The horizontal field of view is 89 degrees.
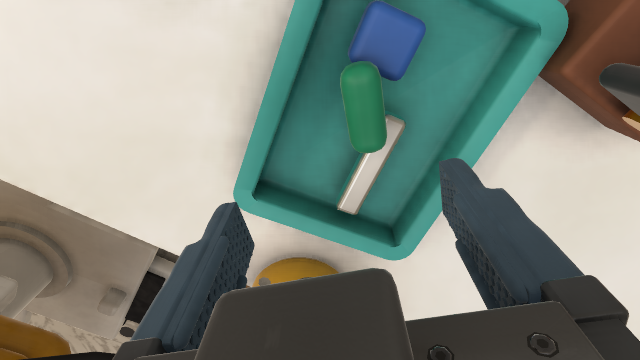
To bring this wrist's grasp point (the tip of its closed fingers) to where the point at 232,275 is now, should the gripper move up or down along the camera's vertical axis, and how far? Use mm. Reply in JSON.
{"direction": "down", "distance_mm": 28}

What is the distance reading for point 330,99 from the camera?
22.7 centimetres

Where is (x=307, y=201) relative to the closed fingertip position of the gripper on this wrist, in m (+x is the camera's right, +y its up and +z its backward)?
(-0.019, -0.005, -0.103)

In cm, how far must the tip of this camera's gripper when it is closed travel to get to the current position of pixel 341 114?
9.6

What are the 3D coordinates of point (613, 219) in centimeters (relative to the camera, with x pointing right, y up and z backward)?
(24.7, -3.3, -27.4)

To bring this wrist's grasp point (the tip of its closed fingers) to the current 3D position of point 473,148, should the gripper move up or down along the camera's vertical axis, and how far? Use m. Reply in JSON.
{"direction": "up", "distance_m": 0.033}

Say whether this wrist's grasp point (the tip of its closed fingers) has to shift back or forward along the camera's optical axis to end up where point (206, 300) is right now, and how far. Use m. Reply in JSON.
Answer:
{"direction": "back", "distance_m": 0.045}

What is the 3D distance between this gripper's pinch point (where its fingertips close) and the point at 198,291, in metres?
0.074

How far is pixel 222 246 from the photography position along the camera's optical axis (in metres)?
0.129

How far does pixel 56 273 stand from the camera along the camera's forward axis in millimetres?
1400

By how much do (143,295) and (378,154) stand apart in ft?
5.448

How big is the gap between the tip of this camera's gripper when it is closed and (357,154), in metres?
0.097

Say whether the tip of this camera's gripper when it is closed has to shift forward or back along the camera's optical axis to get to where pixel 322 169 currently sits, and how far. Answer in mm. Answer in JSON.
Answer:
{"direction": "forward", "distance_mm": 96}

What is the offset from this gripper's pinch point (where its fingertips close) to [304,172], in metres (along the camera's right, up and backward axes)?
(-0.021, 0.018, -0.097)

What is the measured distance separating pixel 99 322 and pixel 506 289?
6.522 ft

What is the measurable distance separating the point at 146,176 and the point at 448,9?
25.0cm

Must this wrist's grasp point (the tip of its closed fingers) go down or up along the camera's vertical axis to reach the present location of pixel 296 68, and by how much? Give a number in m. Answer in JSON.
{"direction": "up", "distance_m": 0.079}

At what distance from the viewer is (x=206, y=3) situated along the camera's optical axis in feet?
0.671

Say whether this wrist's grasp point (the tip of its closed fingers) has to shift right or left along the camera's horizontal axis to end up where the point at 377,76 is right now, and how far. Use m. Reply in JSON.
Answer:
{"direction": "right", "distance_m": 0.020}

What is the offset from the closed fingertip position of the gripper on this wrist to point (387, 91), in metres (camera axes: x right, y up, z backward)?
(0.037, 0.073, -0.067)
